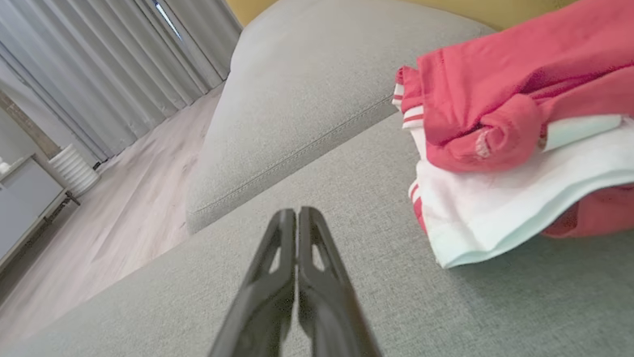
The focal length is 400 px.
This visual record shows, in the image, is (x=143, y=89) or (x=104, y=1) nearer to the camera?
(x=104, y=1)

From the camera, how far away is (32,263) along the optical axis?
231.7 centimetres

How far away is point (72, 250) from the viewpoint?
2.047 metres

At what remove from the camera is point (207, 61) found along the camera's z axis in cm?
354.9

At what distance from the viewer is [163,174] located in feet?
7.338

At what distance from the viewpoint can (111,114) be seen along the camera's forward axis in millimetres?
3660

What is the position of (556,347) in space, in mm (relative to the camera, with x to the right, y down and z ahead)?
(93, 65, 156)

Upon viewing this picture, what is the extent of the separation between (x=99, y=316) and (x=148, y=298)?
79 mm

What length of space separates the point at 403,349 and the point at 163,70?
380.6 centimetres

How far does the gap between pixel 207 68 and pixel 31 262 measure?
210.9 cm

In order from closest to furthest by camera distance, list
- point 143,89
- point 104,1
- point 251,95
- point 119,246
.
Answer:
point 251,95, point 119,246, point 104,1, point 143,89

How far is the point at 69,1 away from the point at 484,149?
4.000 meters

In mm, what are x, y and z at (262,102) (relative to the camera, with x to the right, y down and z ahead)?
(-101, -139, 733)

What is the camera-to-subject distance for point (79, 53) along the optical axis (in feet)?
11.144

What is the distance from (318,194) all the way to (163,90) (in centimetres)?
367.9

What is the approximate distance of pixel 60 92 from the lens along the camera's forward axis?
3.503 meters

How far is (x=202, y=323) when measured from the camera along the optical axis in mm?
274

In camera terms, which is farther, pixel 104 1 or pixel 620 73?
pixel 104 1

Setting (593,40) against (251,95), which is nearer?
(593,40)

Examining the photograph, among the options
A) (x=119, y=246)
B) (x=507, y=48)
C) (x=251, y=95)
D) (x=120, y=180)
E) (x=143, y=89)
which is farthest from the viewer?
(x=143, y=89)

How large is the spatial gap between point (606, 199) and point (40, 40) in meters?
4.203

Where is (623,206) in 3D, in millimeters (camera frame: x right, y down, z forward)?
(115, 11, 154)

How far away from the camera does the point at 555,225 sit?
6.44 inches
